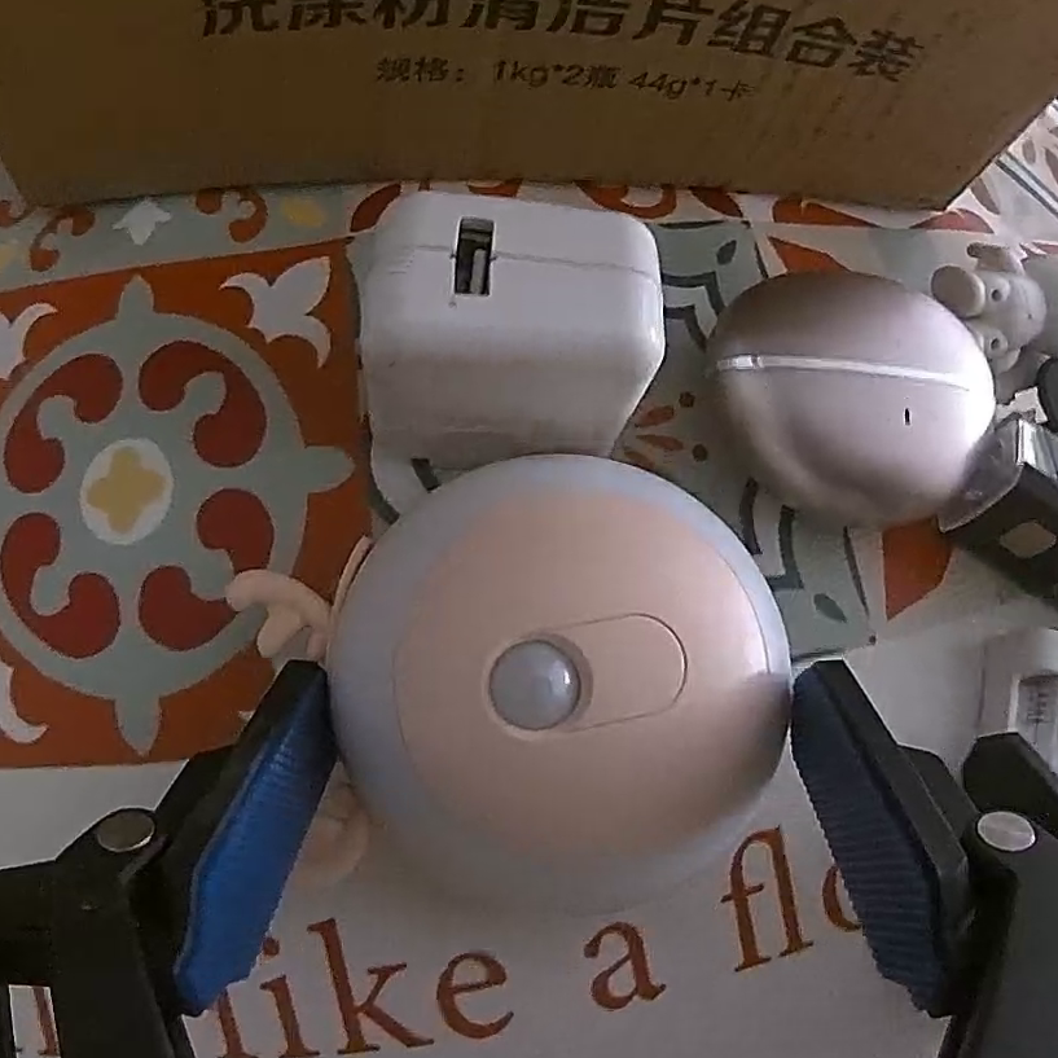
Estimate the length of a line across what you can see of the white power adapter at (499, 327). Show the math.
Actual size ≈ 4.4 cm
Endpoints: (359, 338), (663, 315)
Size in pixels = √((663 - 359)² + (338 - 315)²) = 305 px
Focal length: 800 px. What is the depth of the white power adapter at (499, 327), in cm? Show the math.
Depth = focal length · actual size / size in pixels = 800 · 4.4 / 305 = 11.5 cm
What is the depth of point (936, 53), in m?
0.13
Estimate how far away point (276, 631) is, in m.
0.13
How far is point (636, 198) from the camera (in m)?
0.18
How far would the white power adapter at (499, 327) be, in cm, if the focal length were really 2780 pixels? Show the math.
Depth = focal length · actual size / size in pixels = 2780 · 4.4 / 305 = 40.1 cm
